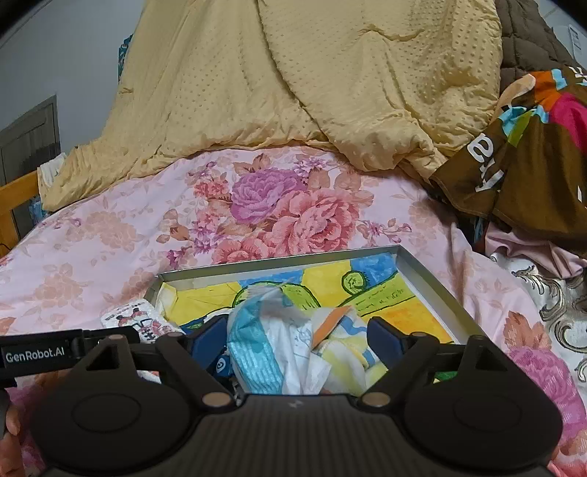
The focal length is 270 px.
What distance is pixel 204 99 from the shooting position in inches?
22.09

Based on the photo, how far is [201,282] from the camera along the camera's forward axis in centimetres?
35.5

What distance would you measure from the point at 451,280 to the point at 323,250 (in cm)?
19.9

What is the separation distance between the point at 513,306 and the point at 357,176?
35.1cm

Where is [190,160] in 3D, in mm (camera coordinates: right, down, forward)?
(-228, -201, 525)

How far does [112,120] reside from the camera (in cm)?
67.9

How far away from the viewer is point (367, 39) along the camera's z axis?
59.6 cm

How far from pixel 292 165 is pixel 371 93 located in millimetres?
314

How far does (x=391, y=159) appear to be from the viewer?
44.9 cm

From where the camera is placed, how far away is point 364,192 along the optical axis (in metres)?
0.475

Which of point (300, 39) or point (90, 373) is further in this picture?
point (300, 39)

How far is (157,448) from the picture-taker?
0.036 meters

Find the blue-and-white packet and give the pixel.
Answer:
(264,345)

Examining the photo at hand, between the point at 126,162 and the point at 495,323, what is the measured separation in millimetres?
759

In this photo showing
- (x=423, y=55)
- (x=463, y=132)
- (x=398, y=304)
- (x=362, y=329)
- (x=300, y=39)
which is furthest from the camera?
(x=300, y=39)

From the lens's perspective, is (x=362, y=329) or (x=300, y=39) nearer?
(x=362, y=329)

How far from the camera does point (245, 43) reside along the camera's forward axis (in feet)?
1.928

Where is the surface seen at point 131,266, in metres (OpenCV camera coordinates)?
(-0.238, 0.016, 0.339)
